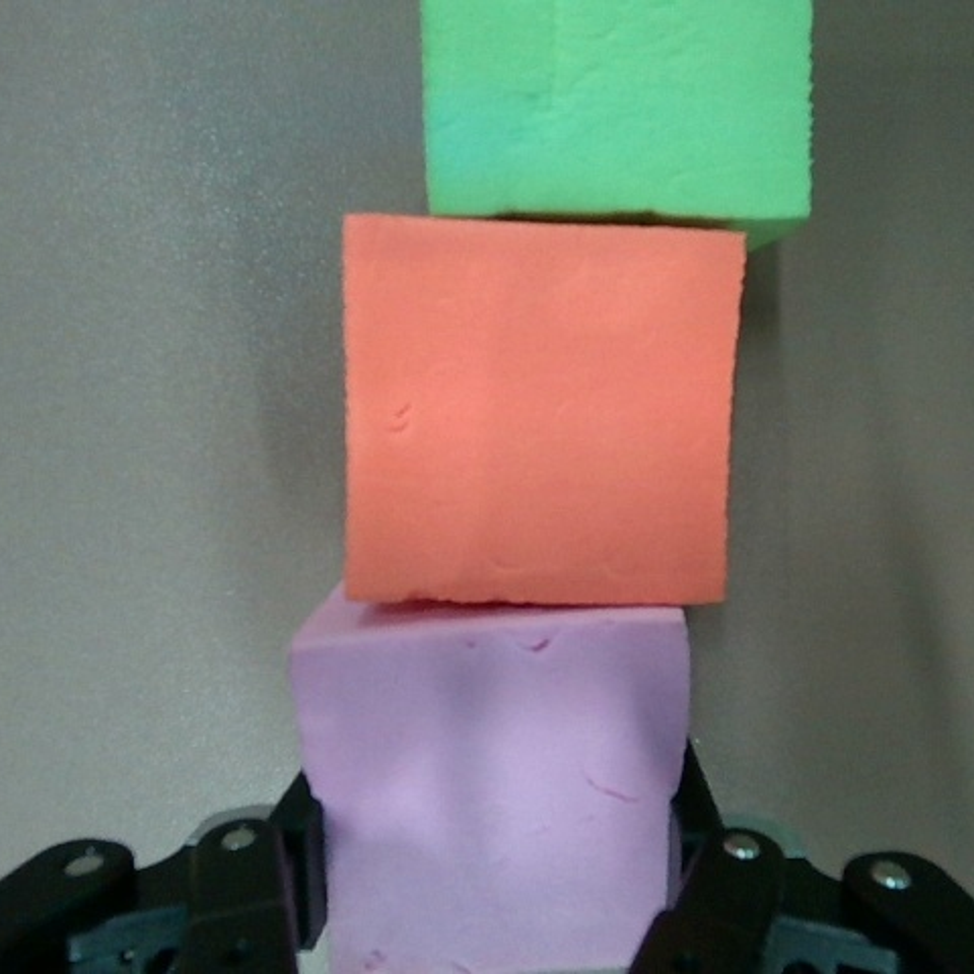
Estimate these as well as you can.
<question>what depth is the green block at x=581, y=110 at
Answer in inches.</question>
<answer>4.6 in or so.</answer>
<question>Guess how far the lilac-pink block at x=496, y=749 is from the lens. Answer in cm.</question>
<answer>Roughly 12.2 cm.</answer>
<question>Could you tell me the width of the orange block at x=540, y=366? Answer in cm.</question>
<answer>Approximately 5.8 cm.</answer>
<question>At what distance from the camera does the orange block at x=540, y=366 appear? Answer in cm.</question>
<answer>I'd say 11.9 cm.</answer>
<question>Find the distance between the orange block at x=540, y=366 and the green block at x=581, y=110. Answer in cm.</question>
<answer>It's about 3.8 cm.</answer>
